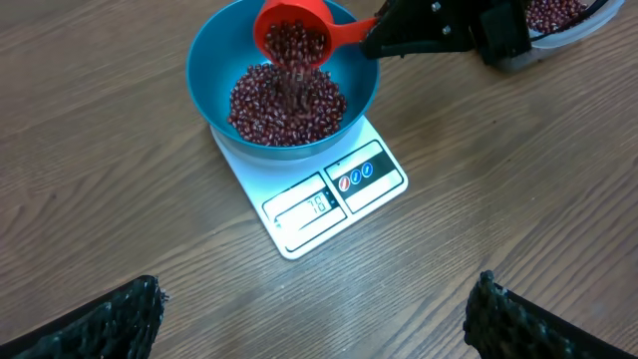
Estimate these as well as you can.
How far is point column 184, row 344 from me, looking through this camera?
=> 11.5 inches.
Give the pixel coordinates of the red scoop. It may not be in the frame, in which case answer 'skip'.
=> column 292, row 35
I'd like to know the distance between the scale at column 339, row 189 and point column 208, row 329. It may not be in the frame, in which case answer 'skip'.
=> 7.1 inches.
